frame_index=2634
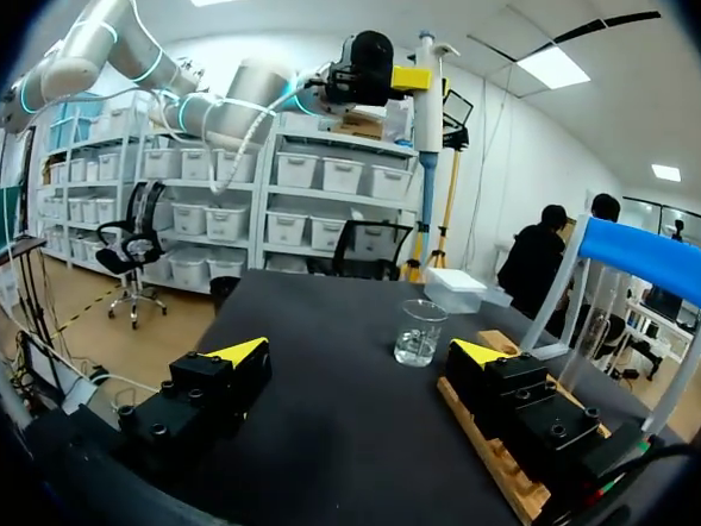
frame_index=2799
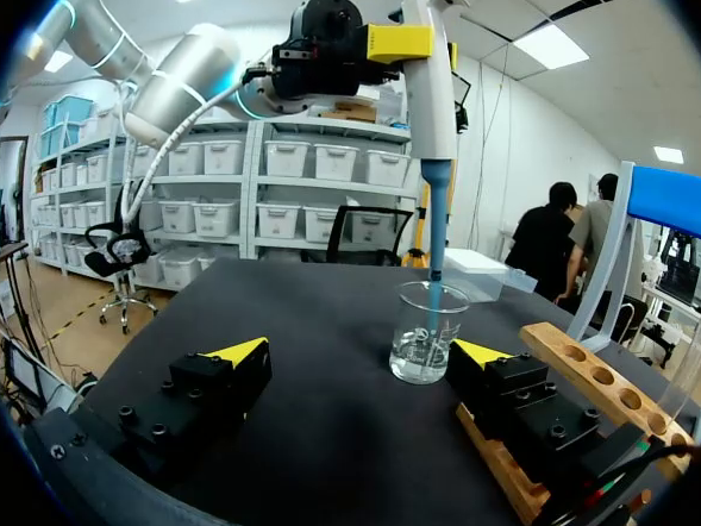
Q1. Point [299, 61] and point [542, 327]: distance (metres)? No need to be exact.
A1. 0.3 metres

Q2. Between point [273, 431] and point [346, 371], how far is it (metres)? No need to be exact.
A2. 0.1 metres

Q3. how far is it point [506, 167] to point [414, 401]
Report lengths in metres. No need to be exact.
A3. 2.9 metres

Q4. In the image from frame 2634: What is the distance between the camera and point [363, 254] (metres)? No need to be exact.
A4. 1.4 metres

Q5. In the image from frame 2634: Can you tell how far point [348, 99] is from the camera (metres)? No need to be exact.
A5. 0.3 metres

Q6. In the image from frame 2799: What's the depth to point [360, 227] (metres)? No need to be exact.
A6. 1.2 metres

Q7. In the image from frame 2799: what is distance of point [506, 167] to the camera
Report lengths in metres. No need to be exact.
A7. 2.2 metres

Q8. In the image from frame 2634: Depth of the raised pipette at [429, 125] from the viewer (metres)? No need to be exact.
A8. 0.2 metres

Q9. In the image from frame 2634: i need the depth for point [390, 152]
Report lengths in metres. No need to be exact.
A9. 1.8 metres

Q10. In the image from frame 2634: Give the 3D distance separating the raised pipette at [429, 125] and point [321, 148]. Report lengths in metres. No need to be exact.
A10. 2.0 metres

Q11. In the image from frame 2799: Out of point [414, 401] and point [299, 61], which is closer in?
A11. point [299, 61]

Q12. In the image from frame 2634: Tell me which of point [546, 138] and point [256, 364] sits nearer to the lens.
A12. point [256, 364]

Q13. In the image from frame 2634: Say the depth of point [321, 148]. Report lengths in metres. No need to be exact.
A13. 2.0 metres

